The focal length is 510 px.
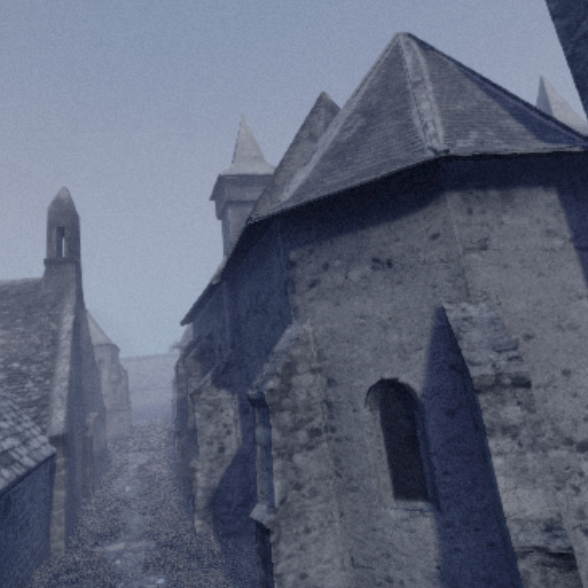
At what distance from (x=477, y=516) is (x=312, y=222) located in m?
5.23

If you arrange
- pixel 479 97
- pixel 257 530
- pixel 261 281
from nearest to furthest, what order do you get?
pixel 257 530, pixel 479 97, pixel 261 281

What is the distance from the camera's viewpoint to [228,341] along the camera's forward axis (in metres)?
15.9

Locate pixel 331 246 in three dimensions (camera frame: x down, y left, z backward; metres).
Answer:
(-0.94, -0.66, -9.69)

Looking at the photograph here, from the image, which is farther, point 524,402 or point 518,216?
point 518,216

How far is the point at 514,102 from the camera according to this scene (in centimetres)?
1007

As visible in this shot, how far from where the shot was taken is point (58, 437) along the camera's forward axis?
14.6 meters

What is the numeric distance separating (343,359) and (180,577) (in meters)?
6.48

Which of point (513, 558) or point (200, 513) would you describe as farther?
point (200, 513)

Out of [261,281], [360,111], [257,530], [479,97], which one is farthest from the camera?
[261,281]

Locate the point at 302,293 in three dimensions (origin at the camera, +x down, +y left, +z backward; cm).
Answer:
(-9, -12, -1005)

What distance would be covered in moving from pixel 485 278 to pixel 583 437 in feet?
8.31

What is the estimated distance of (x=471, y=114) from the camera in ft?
31.2

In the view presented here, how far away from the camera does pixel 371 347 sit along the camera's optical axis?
363 inches

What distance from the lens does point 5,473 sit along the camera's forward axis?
10.2 meters

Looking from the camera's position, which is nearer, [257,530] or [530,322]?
[530,322]

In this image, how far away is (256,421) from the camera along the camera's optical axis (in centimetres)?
945

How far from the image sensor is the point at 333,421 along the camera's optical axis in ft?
31.6

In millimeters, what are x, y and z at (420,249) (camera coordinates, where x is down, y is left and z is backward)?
(-796, -2018, -8733)

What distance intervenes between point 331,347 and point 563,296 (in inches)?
148

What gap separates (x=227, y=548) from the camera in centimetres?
1380

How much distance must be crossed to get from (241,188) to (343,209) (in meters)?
21.0

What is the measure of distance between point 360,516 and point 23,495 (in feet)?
24.6
